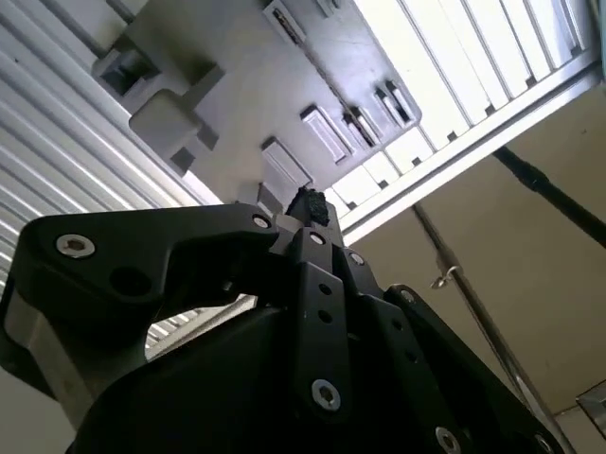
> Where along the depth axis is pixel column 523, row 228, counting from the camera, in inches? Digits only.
54.4
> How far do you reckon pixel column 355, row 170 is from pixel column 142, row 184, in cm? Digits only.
21.6
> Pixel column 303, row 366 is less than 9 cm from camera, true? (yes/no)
Yes
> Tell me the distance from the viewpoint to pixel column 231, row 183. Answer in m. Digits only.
0.375
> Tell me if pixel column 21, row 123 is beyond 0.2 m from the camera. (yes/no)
Yes
